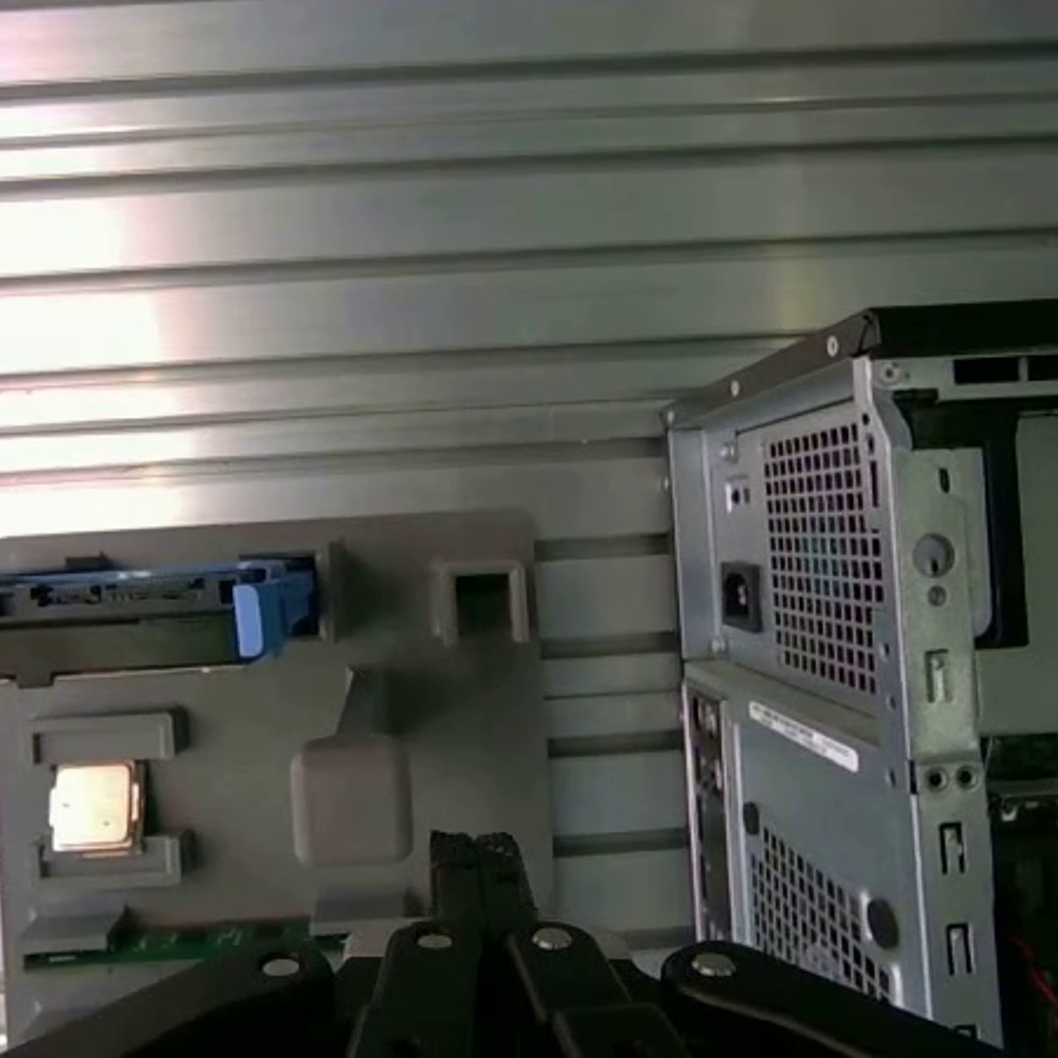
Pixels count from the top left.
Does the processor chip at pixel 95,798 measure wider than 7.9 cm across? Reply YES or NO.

NO

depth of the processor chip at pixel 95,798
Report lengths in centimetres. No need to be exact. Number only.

35

